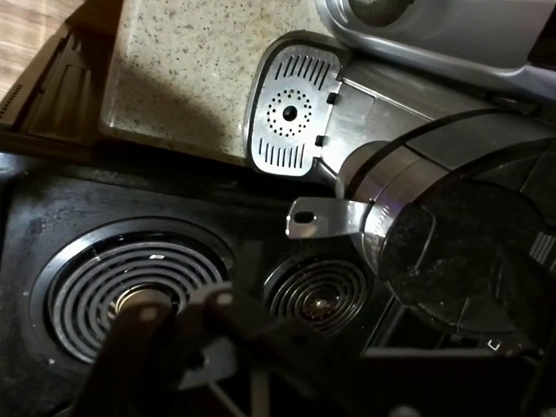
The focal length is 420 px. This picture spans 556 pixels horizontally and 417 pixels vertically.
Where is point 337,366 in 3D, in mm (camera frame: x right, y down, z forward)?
(12, 31, 83)

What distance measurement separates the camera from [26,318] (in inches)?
18.33

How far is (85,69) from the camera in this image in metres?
0.713

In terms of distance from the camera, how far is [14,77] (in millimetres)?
1163

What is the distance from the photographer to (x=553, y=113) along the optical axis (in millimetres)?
307

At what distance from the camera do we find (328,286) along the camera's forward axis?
59.7 cm

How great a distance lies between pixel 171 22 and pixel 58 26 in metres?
0.900

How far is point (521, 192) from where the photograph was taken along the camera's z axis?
25.0cm

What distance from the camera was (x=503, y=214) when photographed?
0.832 ft

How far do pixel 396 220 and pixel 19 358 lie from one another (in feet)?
1.524

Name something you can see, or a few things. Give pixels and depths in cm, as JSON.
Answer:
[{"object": "stove", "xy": [16, 226], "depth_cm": 41.7}, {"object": "worktop", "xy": [173, 52], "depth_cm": 44.5}]

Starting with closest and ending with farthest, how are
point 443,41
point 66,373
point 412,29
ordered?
point 443,41
point 412,29
point 66,373

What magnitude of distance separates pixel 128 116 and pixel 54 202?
4.52 inches

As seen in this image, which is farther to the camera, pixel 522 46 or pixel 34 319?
pixel 34 319

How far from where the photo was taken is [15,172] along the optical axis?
0.396 metres

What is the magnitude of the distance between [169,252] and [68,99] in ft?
0.797

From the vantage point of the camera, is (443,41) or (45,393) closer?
(443,41)

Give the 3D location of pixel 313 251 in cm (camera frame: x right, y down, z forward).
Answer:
(4.8, 5.7, 56.1)
